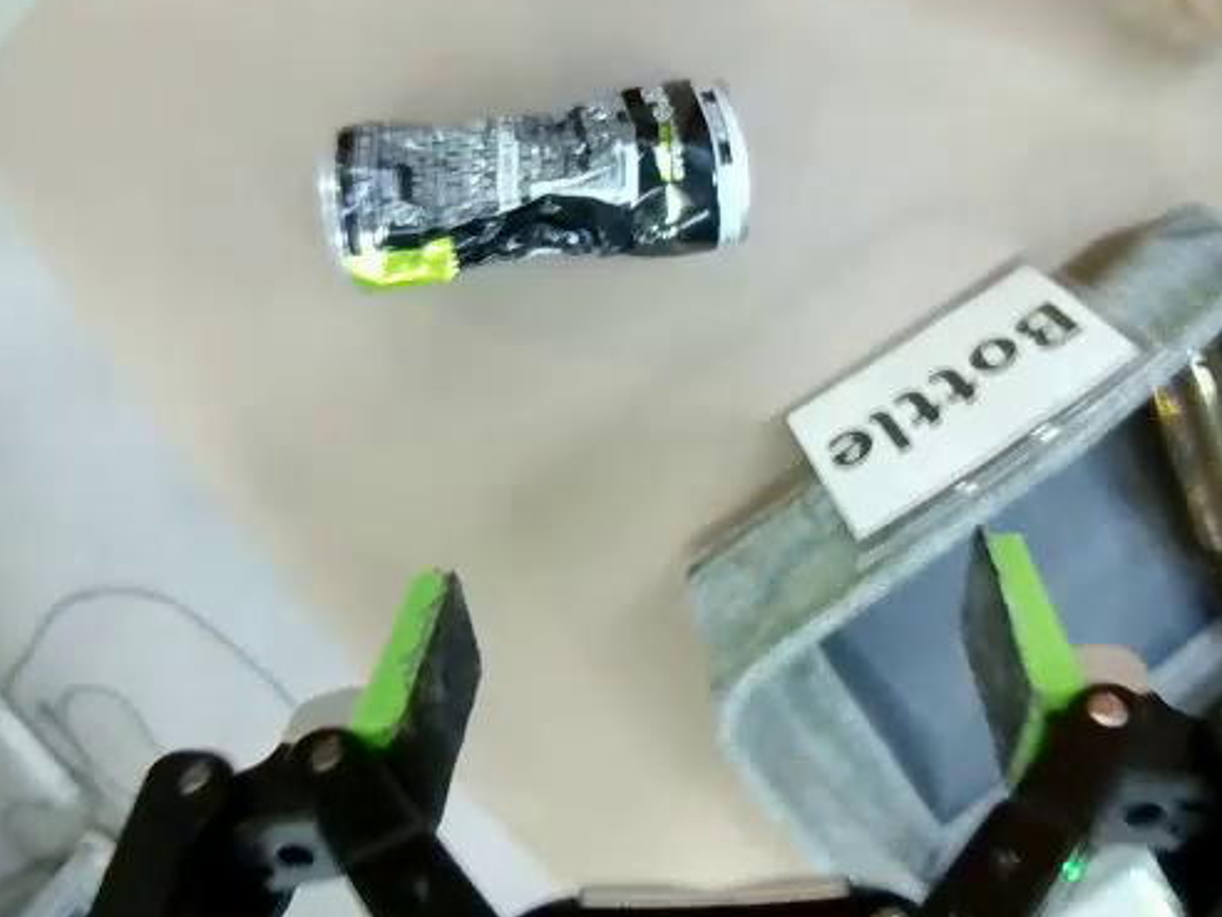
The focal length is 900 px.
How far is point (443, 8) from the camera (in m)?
0.311
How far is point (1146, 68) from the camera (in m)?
0.297
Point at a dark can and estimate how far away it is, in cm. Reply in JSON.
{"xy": [537, 180], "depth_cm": 27.4}
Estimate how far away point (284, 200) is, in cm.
32.7
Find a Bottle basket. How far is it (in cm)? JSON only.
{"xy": [786, 587], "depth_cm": 27.5}
